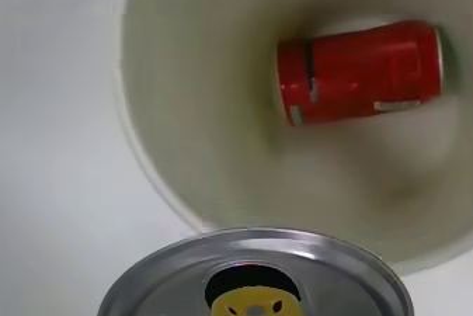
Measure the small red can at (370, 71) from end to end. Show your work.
True span ≈ 13.6 cm
Endpoints: (277, 88), (450, 57)
Apparent span = √((450 - 277)² + (88 - 57)²) = 176 px
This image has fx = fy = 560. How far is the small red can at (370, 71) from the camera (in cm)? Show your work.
Depth = focal length × true span / apparent span = 560 × 13.6 / 176 = 43.3 cm
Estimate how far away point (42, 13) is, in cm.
53.5
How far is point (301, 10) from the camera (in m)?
0.410
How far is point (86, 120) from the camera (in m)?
0.523
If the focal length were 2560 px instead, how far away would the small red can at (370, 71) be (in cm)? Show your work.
Depth = focal length × true span / apparent span = 2560 × 13.6 / 176 = 197.8 cm
